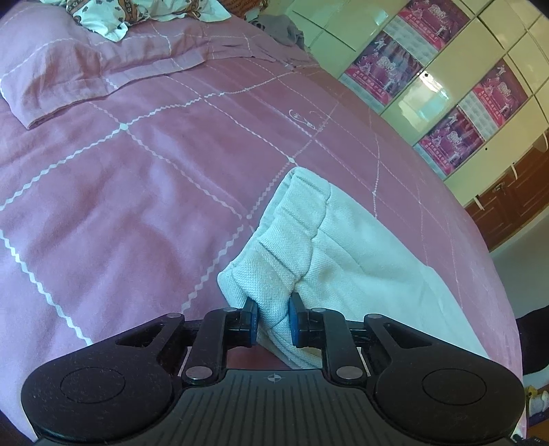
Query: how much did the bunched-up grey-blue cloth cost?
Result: can't tell from a photo
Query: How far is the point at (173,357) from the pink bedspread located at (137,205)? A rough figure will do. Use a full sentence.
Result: A straight line from the point at (173,357) to the pink bedspread located at (137,205) would be 13 centimetres long.
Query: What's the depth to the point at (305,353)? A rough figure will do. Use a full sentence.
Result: The point at (305,353) has a depth from the camera of 15 centimetres.
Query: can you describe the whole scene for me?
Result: a mauve-pink fabric with lines of pale stitching covers most of the view, and a grey-blue cloth lies bunched up on it with a black two-fingered gripper right at its near end. towards the upper right there's pale fabric with reddish-pink patterned panels, and a bit of light patterned cloth shows at the top left.
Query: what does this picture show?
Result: a black gripper at a crumpled grey-blue cloth lying on a mauve-pink fabric with pale dashed stitching.
